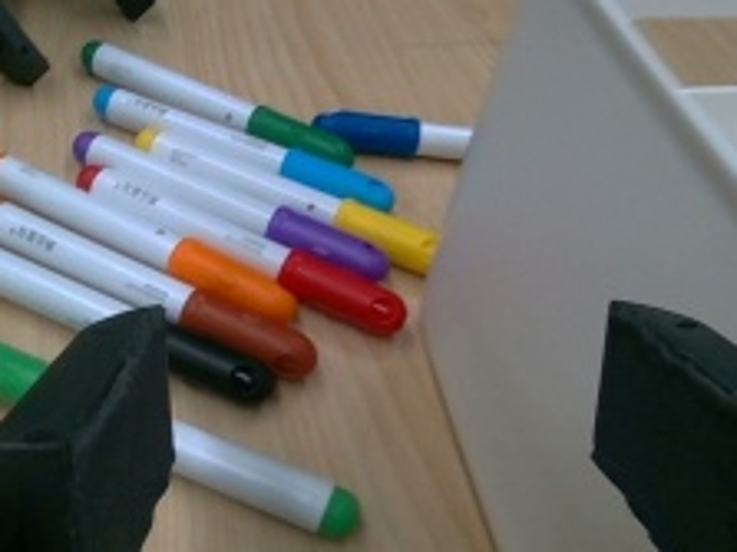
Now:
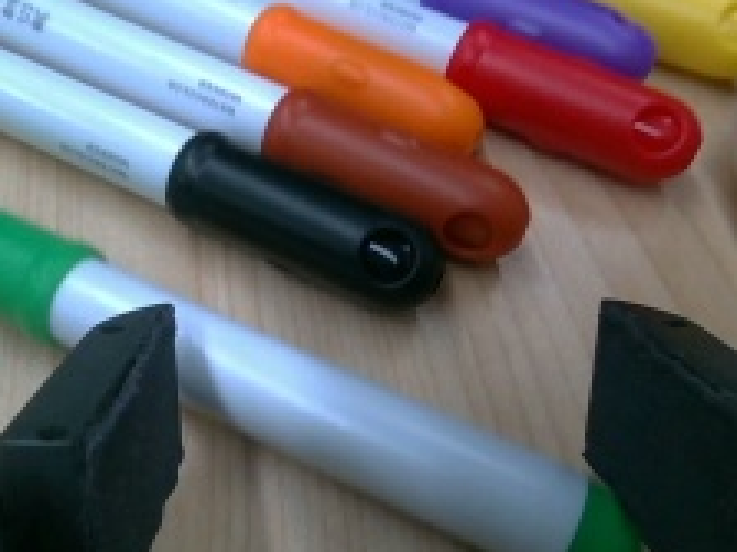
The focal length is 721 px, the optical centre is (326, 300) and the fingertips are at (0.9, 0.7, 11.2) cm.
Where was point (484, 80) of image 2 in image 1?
[297, 282]
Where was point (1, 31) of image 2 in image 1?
[27, 250]
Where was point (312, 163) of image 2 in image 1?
[206, 330]
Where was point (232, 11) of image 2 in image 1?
[162, 241]
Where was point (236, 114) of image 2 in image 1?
[165, 303]
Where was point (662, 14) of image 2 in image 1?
[395, 243]
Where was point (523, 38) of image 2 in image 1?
[320, 257]
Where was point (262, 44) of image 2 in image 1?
[178, 262]
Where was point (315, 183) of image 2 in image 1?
[207, 341]
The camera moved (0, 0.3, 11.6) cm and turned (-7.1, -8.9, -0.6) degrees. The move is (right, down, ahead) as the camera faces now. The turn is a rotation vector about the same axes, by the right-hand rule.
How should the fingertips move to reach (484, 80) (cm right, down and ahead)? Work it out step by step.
Match in image 1: (297, 282)
Lens distortion: small
Corrected for the turn = (297, 282) rotated by (7.1, 8.9, 0.6) degrees = (410, 192)
Parallax in y = 192 − 80 = 112 px
Pixels from centre = 192 − 300 = -108 px
Depth = (focal length × move down − pixels from centre × move ahead) ÷ parallax = (721 × 0.3 − (-108) × 11.6) ÷ 112 = (216.3 − (-1252.8)) ÷ 112 = 1469.1 ÷ 112 = 13.1 cm
Right of the camera = (x − centre x) × depth ÷ focal length = (484 − 326) × 13.1 ÷ 721 = 2.9 cm
Down from the camera = (y − centre y) × depth ÷ focal length = (80 − 300) × 13.1 ÷ 721 = -4.0 cm
From the fingertips = (right, down, depth) − fingertips = (2.9, -4.0, 13.1) − (0.9, 0.7, 11.2) = (2.0, -4.7, 1.9) cm
Between the fingers? no
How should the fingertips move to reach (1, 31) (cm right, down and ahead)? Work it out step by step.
Match in image 1: (27, 250)
Lens distortion: small
Corrected for the turn = (27, 250) rotated by (7.1, 8.9, 0.6) degrees = (149, 161)
Parallax in x = 149 − 1 = 148 px
Pixels from centre = 149 − 326 = -177 px
Depth = (focal length × move right − pixels from centre × move ahead) ÷ parallax = (721 × 0 − (-177) × 11.6) ÷ 148 = (0 − (-2053.2)) ÷ 148 = 2053.2 ÷ 148 = 13.9 cm
Right of the camera = (x − centre x) × depth ÷ focal length = (1 − 326) × 13.9 ÷ 721 = -6.3 cm
Down from the camera = (y − centre y) × depth ÷ focal length = (31 − 300) × 13.9 ÷ 721 = -5.2 cm
From the fingertips = (right, down, depth) − fingertips = (-6.3, -5.2, 13.9) − (0.9, 0.7, 11.2) = (-7.2, -5.9, 2.7) cm
Between the fingers? no
